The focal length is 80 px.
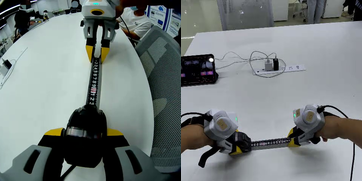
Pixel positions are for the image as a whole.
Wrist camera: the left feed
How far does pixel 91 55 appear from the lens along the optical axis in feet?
0.68

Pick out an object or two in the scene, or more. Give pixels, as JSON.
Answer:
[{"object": "tape measure case", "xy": [85, 130]}]

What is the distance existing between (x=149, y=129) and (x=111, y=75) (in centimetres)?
17.5

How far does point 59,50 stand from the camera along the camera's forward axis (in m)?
0.27

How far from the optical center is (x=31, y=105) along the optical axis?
16.4cm

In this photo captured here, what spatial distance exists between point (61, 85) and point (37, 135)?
0.14 metres

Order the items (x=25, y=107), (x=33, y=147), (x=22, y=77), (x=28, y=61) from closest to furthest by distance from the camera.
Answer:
1. (x=33, y=147)
2. (x=25, y=107)
3. (x=22, y=77)
4. (x=28, y=61)

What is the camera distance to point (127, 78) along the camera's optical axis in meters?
0.20

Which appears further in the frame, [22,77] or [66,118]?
[22,77]

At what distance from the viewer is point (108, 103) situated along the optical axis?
6.63 inches

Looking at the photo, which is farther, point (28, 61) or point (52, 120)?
point (28, 61)

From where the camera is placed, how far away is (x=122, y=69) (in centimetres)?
21.4

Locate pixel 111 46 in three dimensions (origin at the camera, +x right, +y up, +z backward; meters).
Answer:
(0.081, 0.169, -0.268)

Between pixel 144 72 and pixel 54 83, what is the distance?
10.81 inches

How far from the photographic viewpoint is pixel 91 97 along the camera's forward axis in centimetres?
17.4

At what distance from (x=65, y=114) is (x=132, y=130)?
152mm

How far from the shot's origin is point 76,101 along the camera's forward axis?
17.1 centimetres

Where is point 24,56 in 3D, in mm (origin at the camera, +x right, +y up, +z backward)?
(-351, 186, -285)
